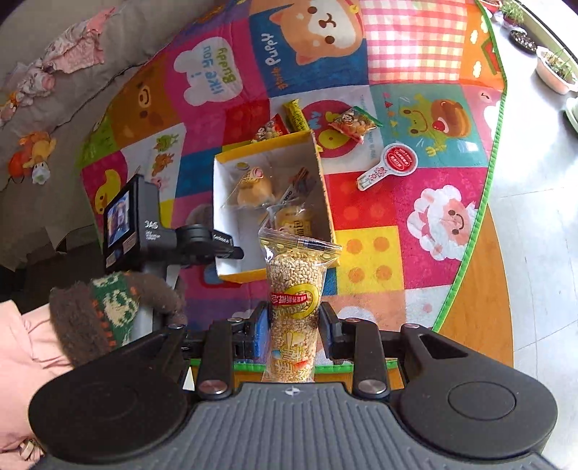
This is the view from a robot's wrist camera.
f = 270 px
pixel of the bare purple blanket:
no bare purple blanket in view
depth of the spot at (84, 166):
58.6 cm
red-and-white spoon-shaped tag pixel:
(392, 165)
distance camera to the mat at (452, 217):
36.7 cm
